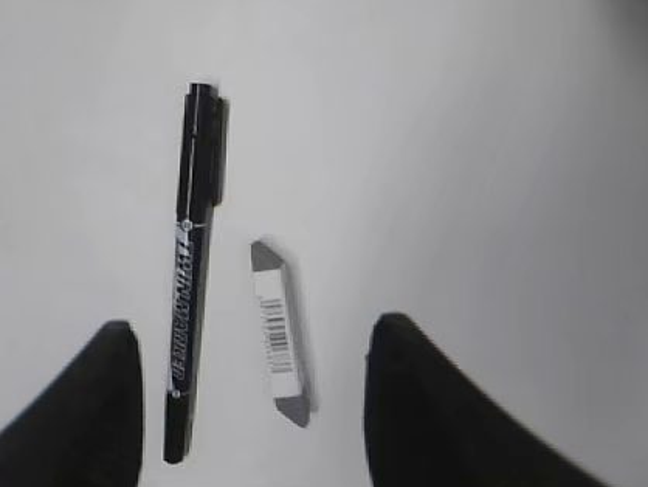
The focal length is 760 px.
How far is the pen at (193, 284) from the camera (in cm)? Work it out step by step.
Real size ≈ 13.7 cm
Edge pixels: (181, 462), (208, 84)
Size in the image = √((208 - 181)² + (462 - 84)²) = 379 px
Depth = focal length · real size / size in the image = 760 · 13.7 / 379 = 27.5 cm
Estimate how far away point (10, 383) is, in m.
0.291
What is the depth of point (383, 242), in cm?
26.2
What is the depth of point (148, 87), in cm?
26.7
